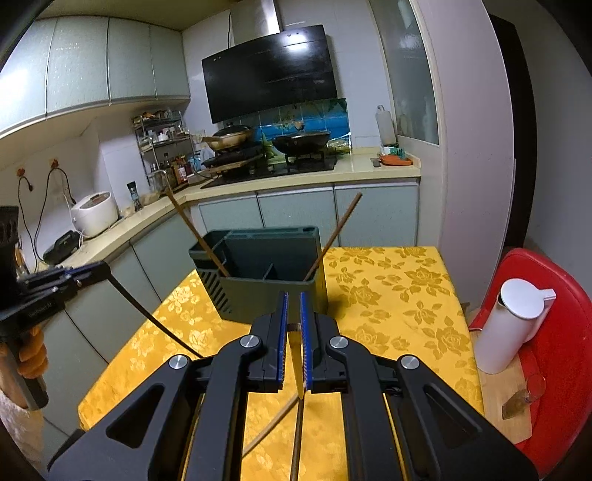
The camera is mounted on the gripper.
depth at the spot at pixel 288,86 (centimetres)	113.7
camera-to-spot at pixel 238,171 distance (centimetres)	130.3
the spot at pixel 399,138 distance from the spot at pixel 288,86 (centimetres)	73.7
camera-to-spot at pixel 189,64 distance (centimetres)	122.9
farther item, the spot at pixel 464,353 vs the spot at pixel 399,138	spot at pixel 399,138
Euclidean the spot at pixel 328,87–the spot at pixel 189,64 (centimetres)	113.6
the spot at pixel 328,87 or the spot at pixel 212,155 farther away	spot at pixel 212,155
